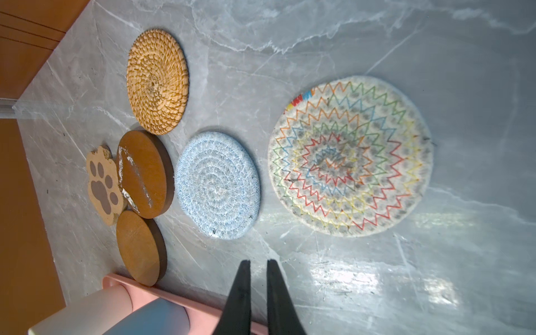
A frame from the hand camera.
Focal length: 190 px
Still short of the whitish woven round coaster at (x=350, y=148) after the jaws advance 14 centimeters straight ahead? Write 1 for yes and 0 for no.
0

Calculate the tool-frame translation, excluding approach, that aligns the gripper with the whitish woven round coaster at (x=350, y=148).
right 6.2 centimeters, then up 3.8 centimeters

